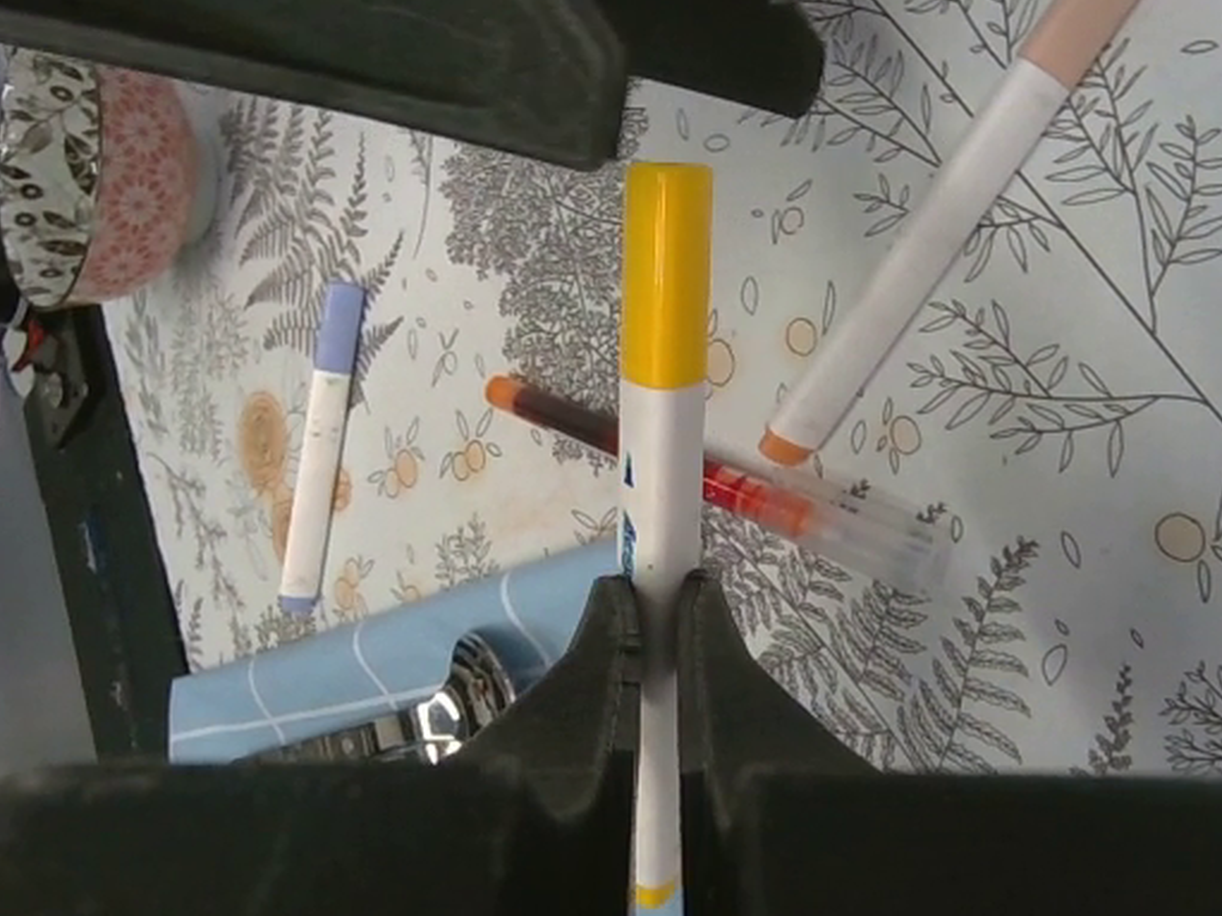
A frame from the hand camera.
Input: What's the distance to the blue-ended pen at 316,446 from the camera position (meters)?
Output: I'd estimate 0.330 meters.
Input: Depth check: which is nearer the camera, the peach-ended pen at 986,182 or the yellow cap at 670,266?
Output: That's the yellow cap.
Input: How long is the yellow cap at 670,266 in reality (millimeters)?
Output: It's about 30 millimeters long.
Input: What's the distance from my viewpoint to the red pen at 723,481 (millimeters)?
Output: About 217 millimeters from the camera.
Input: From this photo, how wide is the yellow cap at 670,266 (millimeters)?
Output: Probably around 12 millimeters.
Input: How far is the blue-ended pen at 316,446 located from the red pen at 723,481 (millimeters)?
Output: Best guess: 178 millimeters.
